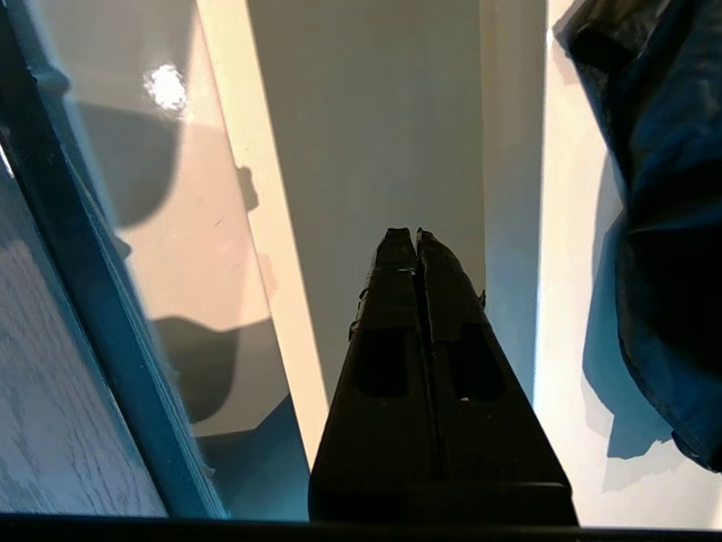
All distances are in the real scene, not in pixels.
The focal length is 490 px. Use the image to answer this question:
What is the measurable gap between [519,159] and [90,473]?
0.566 meters

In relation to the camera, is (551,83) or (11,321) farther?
(11,321)

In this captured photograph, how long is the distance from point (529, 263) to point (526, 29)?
0.054 meters

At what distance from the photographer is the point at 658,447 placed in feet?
0.671

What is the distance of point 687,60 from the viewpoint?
9.6 cm

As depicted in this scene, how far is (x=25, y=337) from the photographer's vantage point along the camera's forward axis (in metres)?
0.441

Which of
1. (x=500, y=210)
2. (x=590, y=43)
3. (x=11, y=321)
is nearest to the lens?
(x=590, y=43)

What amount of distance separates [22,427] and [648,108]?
557 mm

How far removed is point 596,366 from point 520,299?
0.045 metres

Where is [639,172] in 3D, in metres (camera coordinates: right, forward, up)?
(0.070, 0.120, 0.025)

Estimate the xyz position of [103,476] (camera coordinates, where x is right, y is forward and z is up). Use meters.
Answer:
(-0.277, 0.522, -0.221)

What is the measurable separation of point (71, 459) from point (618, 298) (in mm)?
551

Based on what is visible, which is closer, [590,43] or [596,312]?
[590,43]

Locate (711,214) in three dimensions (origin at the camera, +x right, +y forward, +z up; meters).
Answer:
(0.086, 0.117, 0.014)

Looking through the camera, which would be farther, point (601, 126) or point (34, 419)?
point (34, 419)

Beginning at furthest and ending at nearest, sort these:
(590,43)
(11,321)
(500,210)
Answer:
(11,321), (500,210), (590,43)

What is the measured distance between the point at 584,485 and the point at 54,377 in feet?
1.555

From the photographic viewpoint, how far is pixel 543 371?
135 millimetres

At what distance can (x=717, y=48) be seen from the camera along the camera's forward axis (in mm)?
93

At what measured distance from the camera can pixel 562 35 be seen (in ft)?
0.324

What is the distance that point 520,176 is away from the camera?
11.5 centimetres

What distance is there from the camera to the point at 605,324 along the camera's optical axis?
14.5 cm

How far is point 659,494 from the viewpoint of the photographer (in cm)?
22.5
